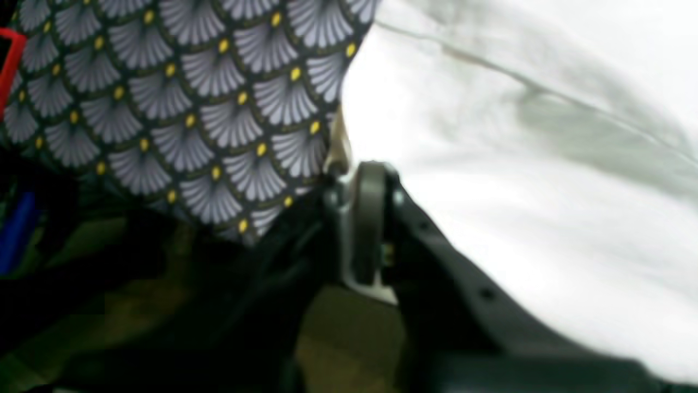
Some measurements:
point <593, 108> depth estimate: 12.4 cm
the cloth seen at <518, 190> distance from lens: 13.4 cm
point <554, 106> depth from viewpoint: 12.7 cm
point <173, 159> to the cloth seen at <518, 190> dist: 16.7 cm
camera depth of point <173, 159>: 14.8 cm
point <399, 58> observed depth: 13.3 cm
